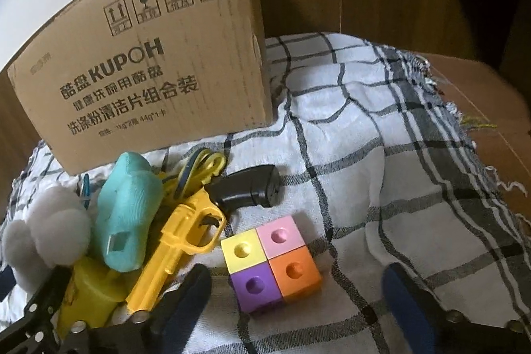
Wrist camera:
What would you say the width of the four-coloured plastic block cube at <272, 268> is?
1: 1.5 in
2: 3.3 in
1
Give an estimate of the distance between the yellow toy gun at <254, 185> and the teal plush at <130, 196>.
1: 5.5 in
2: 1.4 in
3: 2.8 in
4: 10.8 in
3
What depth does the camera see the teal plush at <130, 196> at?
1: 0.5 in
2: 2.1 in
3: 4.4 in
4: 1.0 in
3
